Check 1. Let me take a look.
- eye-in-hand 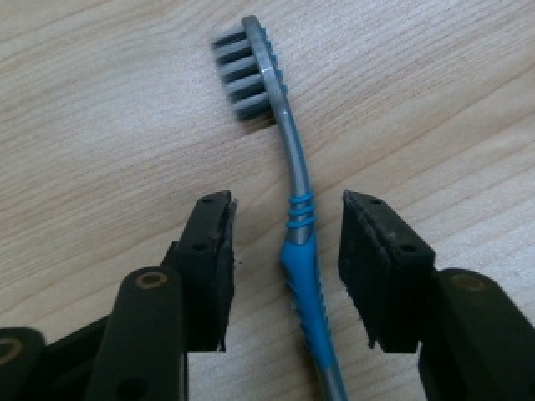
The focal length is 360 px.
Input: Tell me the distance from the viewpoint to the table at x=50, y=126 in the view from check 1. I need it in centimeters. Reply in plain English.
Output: Looks like 12.1 cm.
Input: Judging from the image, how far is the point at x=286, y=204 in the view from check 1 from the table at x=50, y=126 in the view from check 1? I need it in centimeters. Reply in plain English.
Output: Roughly 8.5 cm in a straight line.
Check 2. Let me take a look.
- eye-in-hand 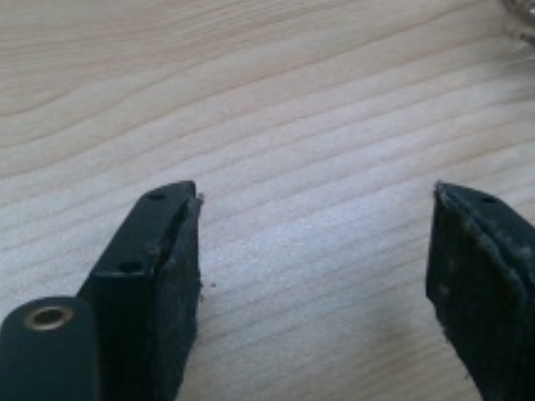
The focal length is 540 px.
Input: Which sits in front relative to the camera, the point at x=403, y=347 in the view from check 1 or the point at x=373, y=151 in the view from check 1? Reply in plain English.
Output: The nearer one is the point at x=403, y=347 in the view from check 1.
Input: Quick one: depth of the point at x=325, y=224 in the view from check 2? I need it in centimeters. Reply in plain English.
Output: About 12.5 cm.
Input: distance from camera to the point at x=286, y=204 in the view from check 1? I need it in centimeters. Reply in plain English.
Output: 11.7 cm or so.
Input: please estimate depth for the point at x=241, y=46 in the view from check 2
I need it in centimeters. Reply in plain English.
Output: 15.3 cm or so.
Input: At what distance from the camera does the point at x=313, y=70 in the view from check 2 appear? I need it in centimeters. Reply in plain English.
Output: The point at x=313, y=70 in the view from check 2 sits about 15.0 cm away.
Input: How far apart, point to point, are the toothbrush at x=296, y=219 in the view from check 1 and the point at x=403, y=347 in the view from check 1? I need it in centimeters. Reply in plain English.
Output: Close to 4.4 cm.
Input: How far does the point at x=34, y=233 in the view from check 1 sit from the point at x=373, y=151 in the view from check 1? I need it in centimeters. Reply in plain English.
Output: 11.7 cm or so.
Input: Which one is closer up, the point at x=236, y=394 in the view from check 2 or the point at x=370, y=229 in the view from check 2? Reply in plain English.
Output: The point at x=236, y=394 in the view from check 2 is nearer the lens.
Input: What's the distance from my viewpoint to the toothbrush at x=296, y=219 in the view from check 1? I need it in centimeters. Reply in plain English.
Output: Roughly 10.7 cm.
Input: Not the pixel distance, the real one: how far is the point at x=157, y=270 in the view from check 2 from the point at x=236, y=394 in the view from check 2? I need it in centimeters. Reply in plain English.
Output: Estimated: 4.2 cm.
